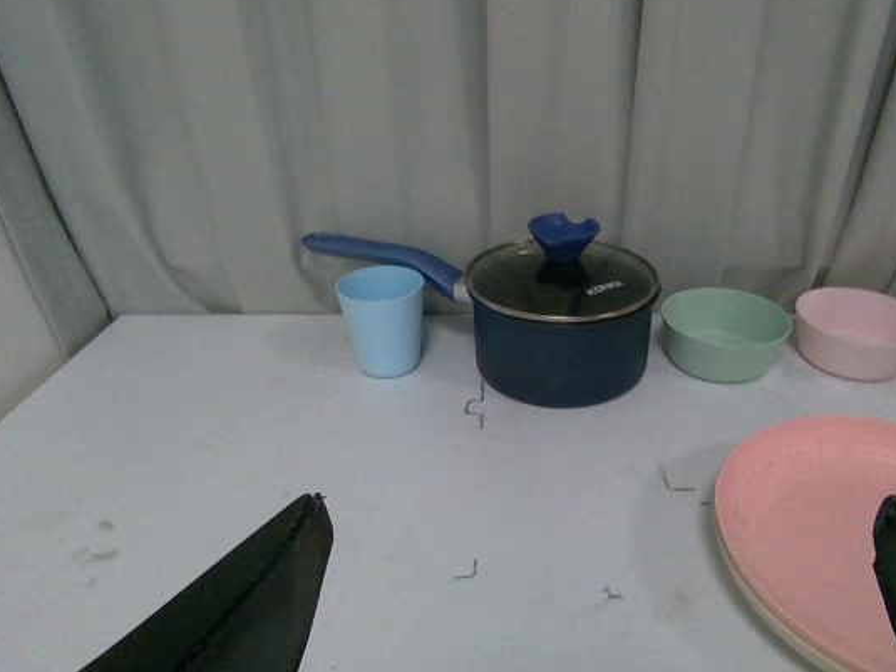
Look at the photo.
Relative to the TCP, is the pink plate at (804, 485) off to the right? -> yes
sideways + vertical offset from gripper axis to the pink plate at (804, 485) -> The gripper should go 0.188 metres to the right and 0.243 metres down.
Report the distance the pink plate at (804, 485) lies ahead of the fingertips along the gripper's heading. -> Around 0.287 metres to go.
